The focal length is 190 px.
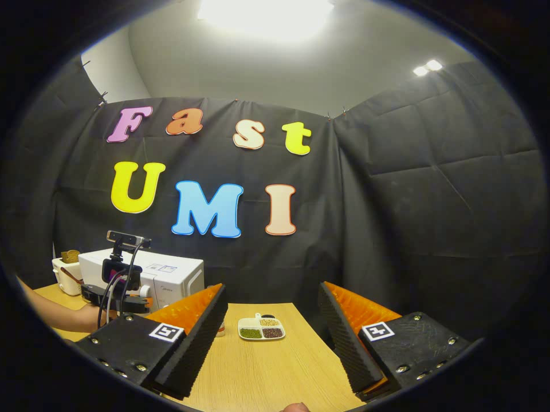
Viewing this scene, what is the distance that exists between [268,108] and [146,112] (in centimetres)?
84.4

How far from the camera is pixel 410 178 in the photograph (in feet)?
1.901

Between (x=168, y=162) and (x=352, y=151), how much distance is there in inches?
40.27

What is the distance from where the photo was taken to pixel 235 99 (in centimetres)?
106.0

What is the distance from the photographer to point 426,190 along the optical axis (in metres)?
0.509

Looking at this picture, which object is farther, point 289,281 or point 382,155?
point 289,281

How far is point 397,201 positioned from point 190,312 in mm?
775

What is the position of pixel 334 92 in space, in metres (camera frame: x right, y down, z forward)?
(0.724, -1.561, 1.731)

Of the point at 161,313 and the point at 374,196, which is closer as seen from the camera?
the point at 161,313

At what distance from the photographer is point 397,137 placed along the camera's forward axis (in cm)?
63.7

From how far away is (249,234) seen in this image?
910mm

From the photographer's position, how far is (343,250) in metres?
0.840

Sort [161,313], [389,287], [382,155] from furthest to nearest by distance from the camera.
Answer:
1. [382,155]
2. [389,287]
3. [161,313]

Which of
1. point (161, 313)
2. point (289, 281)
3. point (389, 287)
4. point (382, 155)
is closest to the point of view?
point (161, 313)

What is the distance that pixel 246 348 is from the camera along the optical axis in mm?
398

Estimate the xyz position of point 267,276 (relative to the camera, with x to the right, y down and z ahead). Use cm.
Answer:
(-3.6, 41.3, 87.9)

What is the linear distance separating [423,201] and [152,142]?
4.498 ft

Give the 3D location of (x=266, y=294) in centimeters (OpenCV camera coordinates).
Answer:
(-4.2, 52.5, 85.7)

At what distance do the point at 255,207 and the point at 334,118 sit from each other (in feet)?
2.963

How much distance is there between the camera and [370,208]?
766 mm

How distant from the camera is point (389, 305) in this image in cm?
54.7

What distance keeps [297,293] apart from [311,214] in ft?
1.647

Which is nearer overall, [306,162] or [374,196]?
[374,196]
